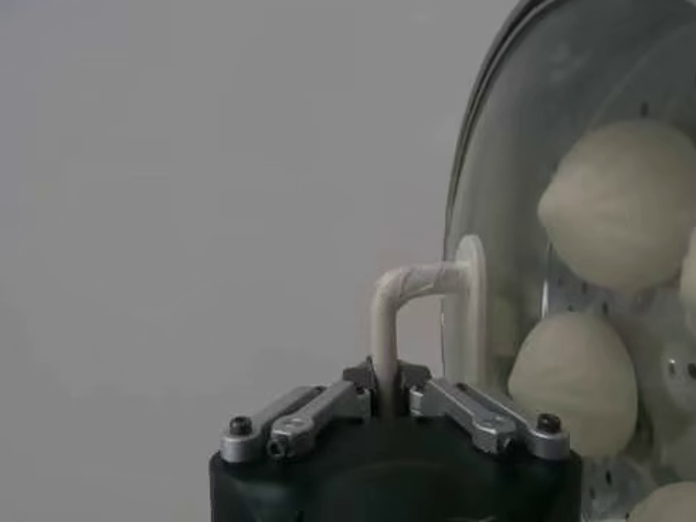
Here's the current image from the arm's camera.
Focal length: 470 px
Estimate the camera's range to the spot at (333, 107).
a: 51 cm b: 33 cm
Answer:
a
What is the Euclidean distance between the spot at (333, 107) and the spot at (104, 214)?
a: 15 cm b: 27 cm
Answer:
b
The spot at (44, 81) — depth?
a: 23 cm b: 10 cm c: 49 cm d: 107 cm
Answer:
c
How far from the camera would you say the spot at (401, 145) is?
a: 25 cm b: 51 cm c: 6 cm d: 12 cm
Answer:
b
